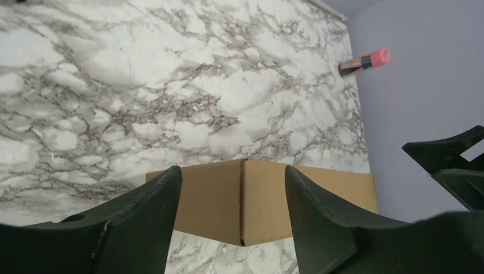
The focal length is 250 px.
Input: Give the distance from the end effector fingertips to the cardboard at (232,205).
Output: 5 centimeters
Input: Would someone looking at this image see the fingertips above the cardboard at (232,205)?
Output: yes
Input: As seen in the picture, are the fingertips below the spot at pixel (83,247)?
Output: no
